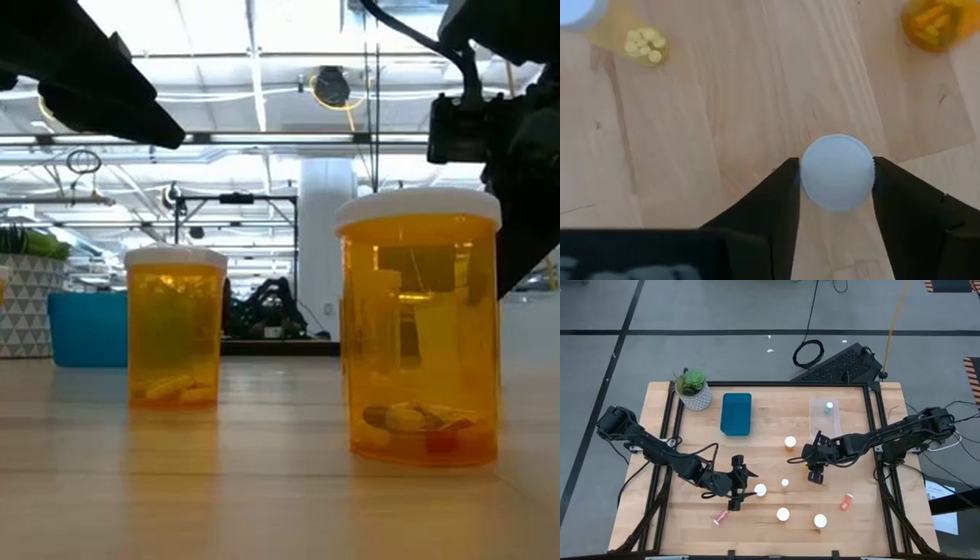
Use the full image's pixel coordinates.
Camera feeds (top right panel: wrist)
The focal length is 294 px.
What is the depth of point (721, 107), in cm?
16.3
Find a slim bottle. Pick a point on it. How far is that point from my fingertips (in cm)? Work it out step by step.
Where the fingertips would meet: at (834, 168), depth ≈ 10.9 cm
Slim bottle: at (837, 171), depth ≈ 9.9 cm
Ahead = object depth - fingertip depth = 9.9 - 10.9 = -1.0 cm
Right of the fingertips ≈ 0.0 cm
Down from the fingertips ≈ -0.1 cm
Total distance = √(ahead² + right² + down²) = √((-1.0)² + 0.0² + (-0.1)²) = 1.0 cm
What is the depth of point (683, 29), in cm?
16.9
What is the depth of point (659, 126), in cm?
16.3
